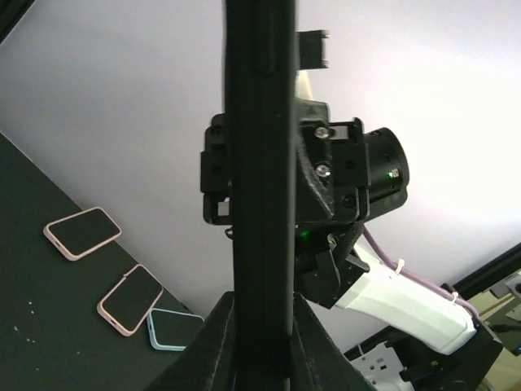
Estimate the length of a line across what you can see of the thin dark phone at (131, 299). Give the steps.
Real size ~ 7.4 cm
Edges: (116, 285), (147, 314)
Size in the image = sqrt((147 - 116)**2 + (314 - 285)**2) = 42 px
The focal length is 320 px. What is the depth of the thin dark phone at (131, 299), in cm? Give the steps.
Distance = focal length * real size / size in the image = 320 * 7.4 / 42 = 56.4 cm
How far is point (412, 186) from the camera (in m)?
0.657
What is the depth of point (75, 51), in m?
0.605
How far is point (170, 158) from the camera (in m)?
0.659
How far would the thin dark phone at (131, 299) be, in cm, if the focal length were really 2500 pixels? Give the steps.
Distance = focal length * real size / size in the image = 2500 * 7.4 / 42 = 440.5 cm
